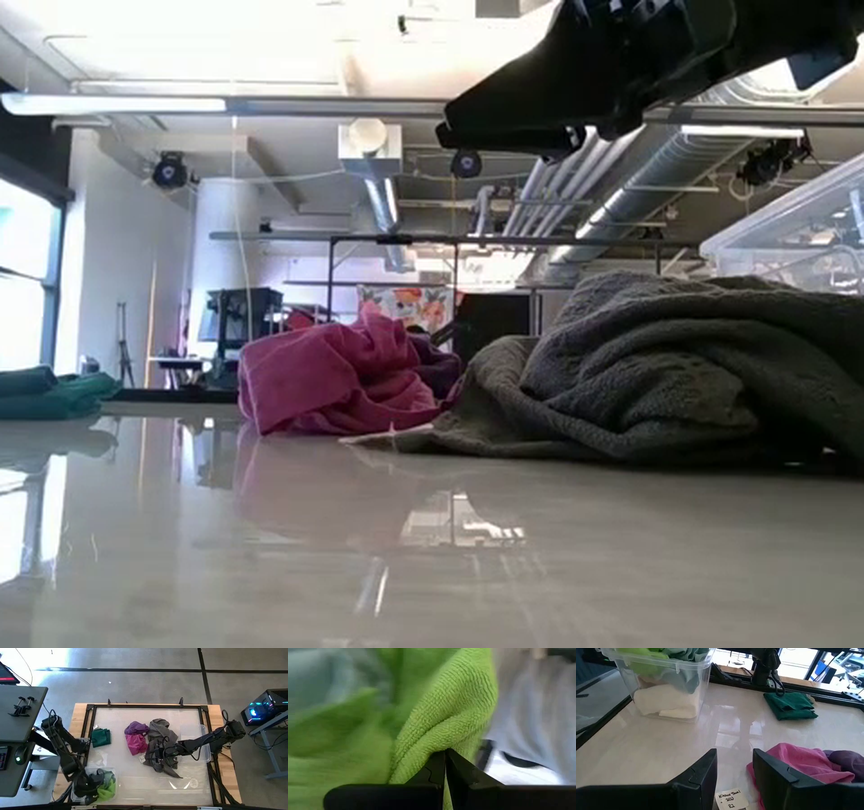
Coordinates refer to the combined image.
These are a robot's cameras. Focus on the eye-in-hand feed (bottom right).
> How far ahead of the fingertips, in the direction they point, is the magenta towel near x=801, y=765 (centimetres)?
10.0 cm
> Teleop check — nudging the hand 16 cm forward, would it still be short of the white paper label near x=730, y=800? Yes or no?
no
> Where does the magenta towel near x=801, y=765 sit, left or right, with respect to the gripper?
right
